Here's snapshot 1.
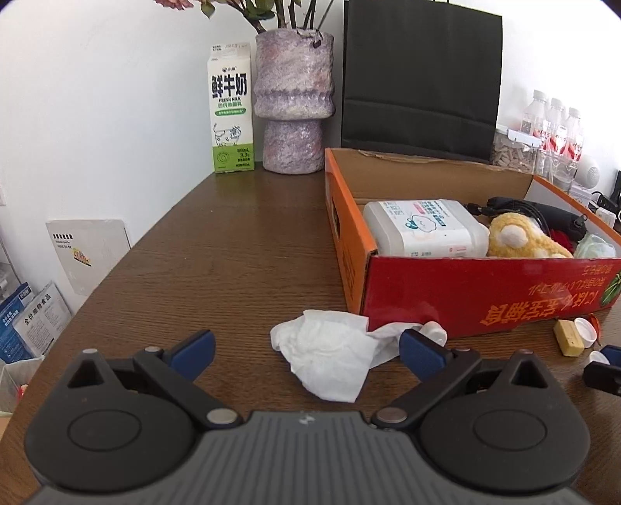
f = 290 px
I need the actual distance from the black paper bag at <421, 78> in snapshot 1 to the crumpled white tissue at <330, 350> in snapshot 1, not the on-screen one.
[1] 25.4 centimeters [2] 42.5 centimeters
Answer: [2]
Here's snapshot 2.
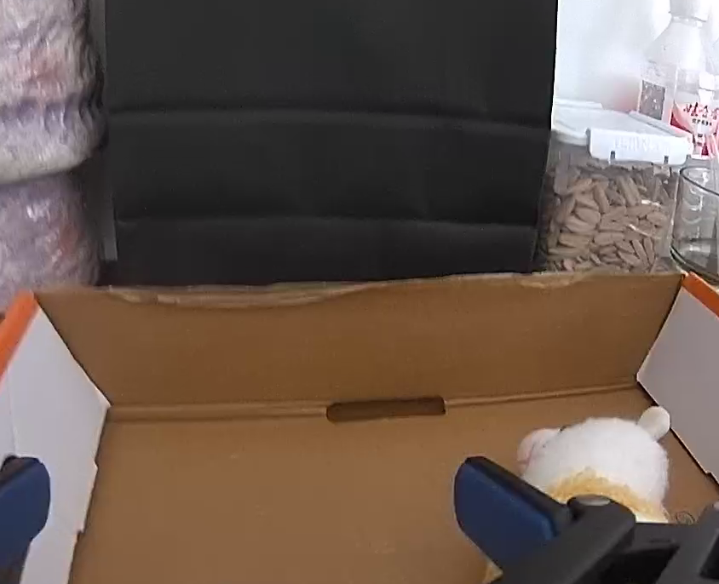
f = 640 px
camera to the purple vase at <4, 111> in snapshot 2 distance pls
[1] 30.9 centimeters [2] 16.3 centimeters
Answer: [1]
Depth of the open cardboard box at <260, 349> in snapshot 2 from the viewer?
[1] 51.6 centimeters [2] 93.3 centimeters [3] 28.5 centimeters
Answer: [3]
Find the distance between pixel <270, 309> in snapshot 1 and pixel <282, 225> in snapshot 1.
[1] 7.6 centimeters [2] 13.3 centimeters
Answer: [2]
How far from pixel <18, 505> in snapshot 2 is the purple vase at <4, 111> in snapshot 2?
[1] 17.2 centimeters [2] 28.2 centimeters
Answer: [2]
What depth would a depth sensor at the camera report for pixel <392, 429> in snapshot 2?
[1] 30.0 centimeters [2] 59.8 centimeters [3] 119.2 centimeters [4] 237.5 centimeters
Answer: [1]
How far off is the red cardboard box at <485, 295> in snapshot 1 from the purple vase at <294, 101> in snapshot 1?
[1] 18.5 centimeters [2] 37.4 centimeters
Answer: [2]
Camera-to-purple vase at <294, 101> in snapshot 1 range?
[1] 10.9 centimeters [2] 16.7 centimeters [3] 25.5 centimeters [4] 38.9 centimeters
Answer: [4]
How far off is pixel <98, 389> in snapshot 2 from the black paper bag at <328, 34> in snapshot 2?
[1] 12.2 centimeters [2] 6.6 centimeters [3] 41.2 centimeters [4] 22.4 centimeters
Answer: [4]
